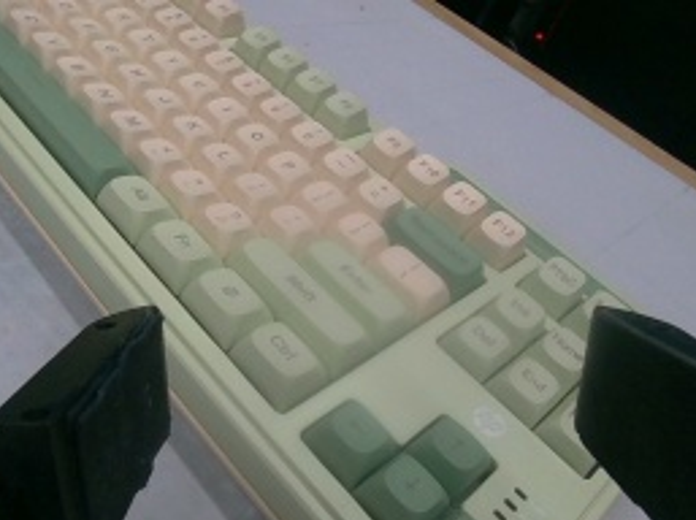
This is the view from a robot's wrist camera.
Starting at the middle of the photo, does the path to the green space bar at pixel x=93, y=161 head towards or away from the left border? Format: JSON Answer: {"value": "towards"}
If the Ctrl key at pixel x=274, y=358 and the green space bar at pixel x=93, y=161 got mixed up and traded places, where would the Ctrl key at pixel x=274, y=358 sit relative to the green space bar at pixel x=93, y=161 afterward, right or left? Format: JSON Answer: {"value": "left"}
